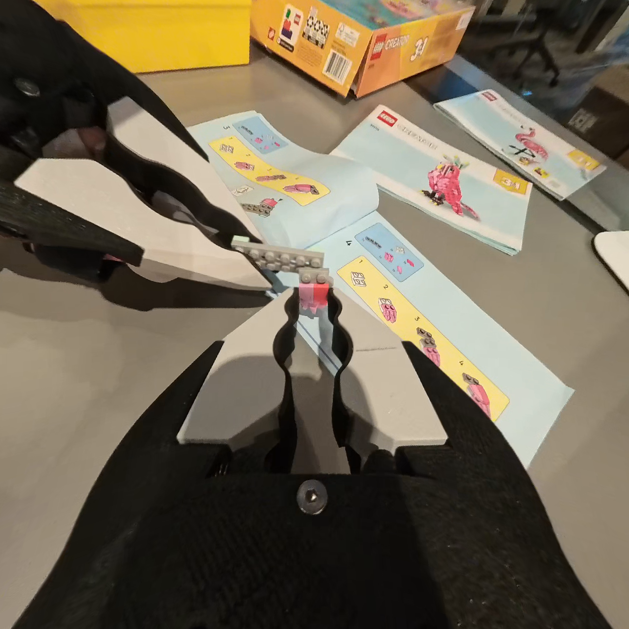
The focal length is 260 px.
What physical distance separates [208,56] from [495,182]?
1.150 ft

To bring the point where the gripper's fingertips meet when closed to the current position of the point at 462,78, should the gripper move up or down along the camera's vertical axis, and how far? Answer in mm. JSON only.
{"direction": "up", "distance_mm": 349}

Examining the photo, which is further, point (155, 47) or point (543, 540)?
point (155, 47)

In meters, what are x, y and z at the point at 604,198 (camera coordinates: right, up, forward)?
(0.336, 0.134, 0.306)

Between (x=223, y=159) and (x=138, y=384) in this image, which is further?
(x=223, y=159)

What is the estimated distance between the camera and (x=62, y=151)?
11.4cm

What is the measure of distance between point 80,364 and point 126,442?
0.117 m

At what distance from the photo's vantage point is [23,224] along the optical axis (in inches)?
3.38

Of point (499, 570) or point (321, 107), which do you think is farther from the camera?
point (321, 107)

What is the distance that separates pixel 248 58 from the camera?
1.055 feet

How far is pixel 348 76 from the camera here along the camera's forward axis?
11.68 inches

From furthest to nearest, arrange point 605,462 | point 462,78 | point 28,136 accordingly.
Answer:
point 462,78 → point 605,462 → point 28,136

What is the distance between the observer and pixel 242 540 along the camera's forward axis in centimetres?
4.5

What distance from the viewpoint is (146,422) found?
2.68 inches

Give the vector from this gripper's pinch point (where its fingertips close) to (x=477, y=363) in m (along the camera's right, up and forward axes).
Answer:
(0.112, -0.047, 0.028)

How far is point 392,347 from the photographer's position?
0.092 meters

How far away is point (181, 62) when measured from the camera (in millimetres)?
292

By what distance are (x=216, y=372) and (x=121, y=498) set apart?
3.6 centimetres

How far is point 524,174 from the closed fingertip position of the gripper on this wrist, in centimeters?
32.2

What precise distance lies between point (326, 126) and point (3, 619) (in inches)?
15.61

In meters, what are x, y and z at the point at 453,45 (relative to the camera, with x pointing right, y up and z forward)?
(0.216, 0.417, 0.409)

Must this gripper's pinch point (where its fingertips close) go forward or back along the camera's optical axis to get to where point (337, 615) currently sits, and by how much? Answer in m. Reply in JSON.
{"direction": "back", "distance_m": 0.116}

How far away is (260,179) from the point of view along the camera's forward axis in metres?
0.223

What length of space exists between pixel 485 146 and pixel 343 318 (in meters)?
0.354

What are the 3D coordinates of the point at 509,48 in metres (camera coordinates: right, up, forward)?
(1.946, 2.656, 2.636)

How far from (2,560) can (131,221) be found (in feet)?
0.485

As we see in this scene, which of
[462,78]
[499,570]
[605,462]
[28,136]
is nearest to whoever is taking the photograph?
[499,570]
